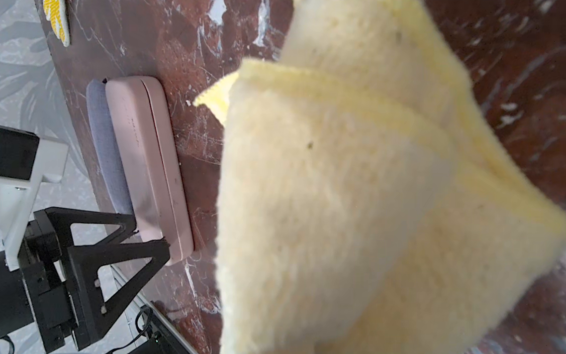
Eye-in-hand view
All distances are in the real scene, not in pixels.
The direct distance between the spot at pixel (159, 175) and the spot at pixel (114, 189) works out to eleven centimetres.
The direct distance between the spot at pixel (135, 156) and the spot at pixel (257, 10) works out to eighteen centimetres.
The direct distance between the spot at pixel (173, 251) and the spot at pixel (21, 0) works out to fifty-nine centimetres.
The distance from the camera to the spot at pixel (114, 189) is thirty-six centimetres.
